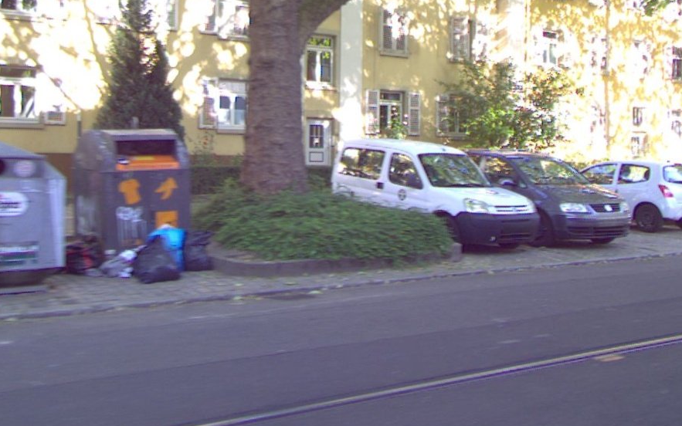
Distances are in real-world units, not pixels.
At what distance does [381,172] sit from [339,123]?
44.4ft

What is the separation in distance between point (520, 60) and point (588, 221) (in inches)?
768

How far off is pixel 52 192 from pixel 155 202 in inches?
76.2

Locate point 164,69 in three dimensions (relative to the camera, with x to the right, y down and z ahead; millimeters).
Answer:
(-4875, -3816, 20394)

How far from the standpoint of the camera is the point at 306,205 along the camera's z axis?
36.7 ft

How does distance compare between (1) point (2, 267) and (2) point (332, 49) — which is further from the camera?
(2) point (332, 49)

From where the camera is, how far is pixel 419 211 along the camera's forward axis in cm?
1169

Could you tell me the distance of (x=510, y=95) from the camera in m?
27.3

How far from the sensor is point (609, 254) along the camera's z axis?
1297 centimetres

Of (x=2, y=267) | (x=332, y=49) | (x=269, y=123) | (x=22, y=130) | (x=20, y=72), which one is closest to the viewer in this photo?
(x=2, y=267)

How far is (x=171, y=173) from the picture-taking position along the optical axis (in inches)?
397

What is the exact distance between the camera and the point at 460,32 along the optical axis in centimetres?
2968

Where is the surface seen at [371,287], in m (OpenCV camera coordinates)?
(0.35, 0.84, 9.18)

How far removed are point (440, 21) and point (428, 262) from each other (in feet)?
66.6

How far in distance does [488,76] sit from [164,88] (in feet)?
38.2

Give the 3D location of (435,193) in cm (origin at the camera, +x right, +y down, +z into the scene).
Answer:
(150, -32, 1261)

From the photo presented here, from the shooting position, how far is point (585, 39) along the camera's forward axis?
34.2 metres

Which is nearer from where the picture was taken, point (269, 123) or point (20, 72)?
point (269, 123)

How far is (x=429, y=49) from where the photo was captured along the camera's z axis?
29555 mm

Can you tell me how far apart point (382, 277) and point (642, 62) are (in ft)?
101

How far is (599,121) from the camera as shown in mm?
35077

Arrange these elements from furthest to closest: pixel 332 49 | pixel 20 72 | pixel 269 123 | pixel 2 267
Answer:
pixel 332 49 → pixel 20 72 → pixel 269 123 → pixel 2 267

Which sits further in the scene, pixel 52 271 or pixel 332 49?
pixel 332 49
